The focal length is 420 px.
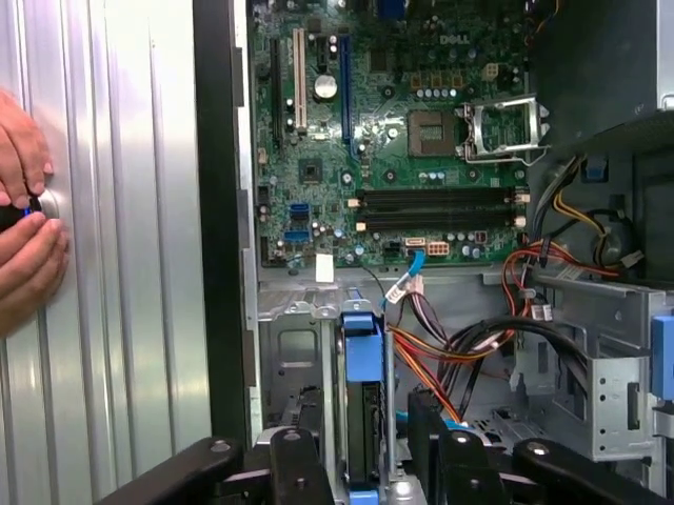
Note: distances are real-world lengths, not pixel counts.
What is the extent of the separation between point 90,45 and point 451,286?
0.402 metres

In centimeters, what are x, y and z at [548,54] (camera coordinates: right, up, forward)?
(17.7, 17.0, 34.5)

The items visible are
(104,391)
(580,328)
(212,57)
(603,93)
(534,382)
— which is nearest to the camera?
(212,57)

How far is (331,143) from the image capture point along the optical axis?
0.371 meters

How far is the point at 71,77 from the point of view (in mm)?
381

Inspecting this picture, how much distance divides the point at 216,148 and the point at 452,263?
0.242 m

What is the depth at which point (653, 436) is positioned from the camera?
24.1 centimetres

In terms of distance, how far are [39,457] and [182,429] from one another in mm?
139

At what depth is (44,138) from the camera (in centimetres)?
38.2

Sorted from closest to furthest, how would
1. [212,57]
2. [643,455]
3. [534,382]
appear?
[212,57], [643,455], [534,382]

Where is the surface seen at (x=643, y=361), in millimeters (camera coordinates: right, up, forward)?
(177, -60, 237)

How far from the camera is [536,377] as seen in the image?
34.1 centimetres

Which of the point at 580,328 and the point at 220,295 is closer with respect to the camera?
the point at 220,295

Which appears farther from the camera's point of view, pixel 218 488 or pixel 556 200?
pixel 556 200

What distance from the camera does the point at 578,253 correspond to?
0.389 meters

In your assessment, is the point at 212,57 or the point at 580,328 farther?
the point at 580,328

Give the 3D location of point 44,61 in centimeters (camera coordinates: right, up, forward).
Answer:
(-26.9, 18.1, 37.9)

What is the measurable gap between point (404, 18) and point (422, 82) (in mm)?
59

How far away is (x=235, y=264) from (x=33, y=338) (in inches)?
11.75

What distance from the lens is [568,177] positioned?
1.178 feet

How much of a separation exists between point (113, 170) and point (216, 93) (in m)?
0.225

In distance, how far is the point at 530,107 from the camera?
35.0cm

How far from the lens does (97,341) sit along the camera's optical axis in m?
0.392
